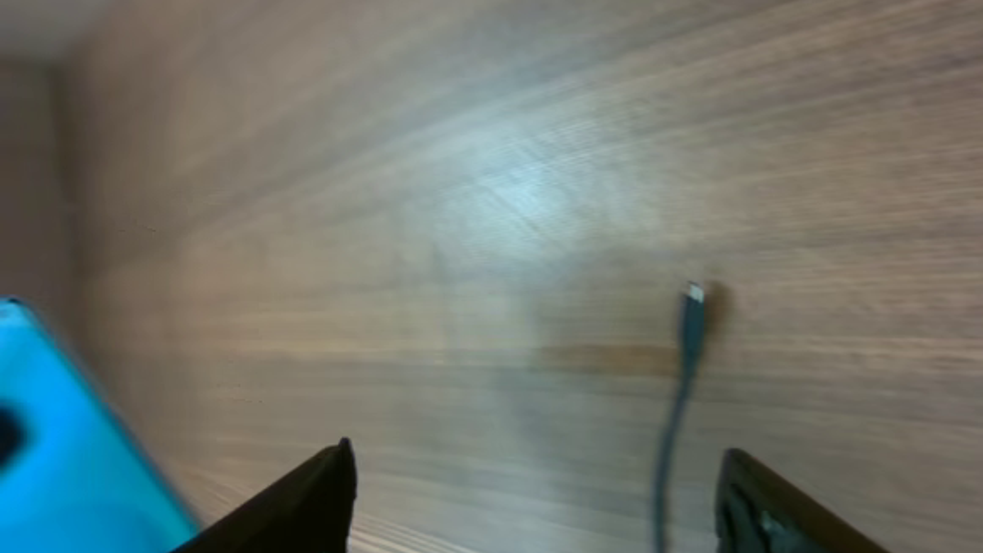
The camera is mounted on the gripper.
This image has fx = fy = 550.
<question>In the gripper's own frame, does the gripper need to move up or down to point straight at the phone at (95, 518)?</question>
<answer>down</answer>
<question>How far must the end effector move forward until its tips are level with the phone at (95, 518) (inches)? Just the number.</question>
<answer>1.8</answer>
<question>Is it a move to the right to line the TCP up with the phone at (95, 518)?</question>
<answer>no</answer>
